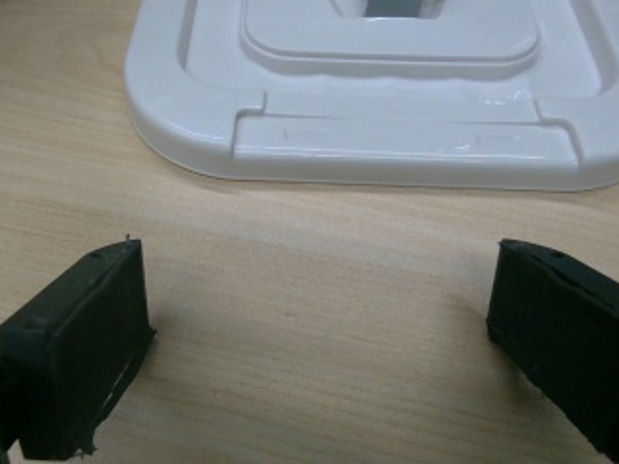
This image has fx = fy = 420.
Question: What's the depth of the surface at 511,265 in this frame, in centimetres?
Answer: 8.4 cm

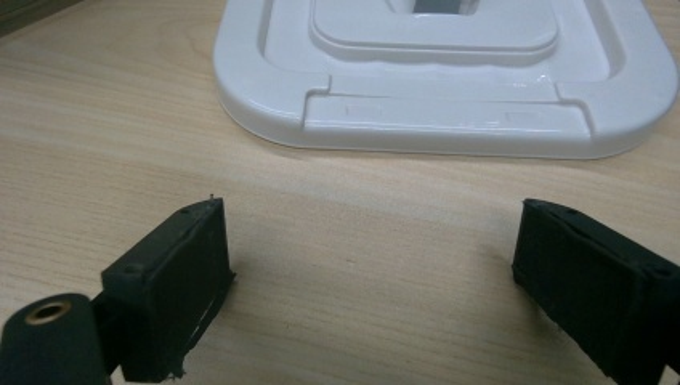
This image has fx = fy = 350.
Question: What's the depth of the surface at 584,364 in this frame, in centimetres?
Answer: 8.8 cm

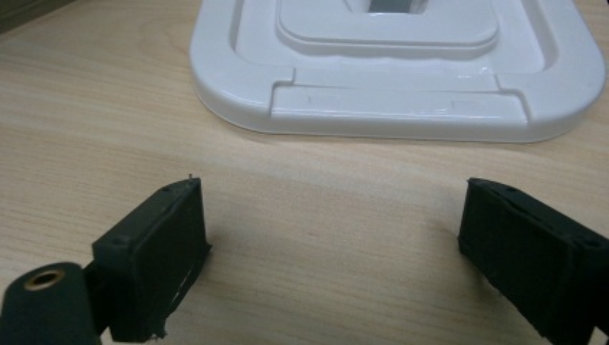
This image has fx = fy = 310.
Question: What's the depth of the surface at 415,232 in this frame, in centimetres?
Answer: 10.2 cm

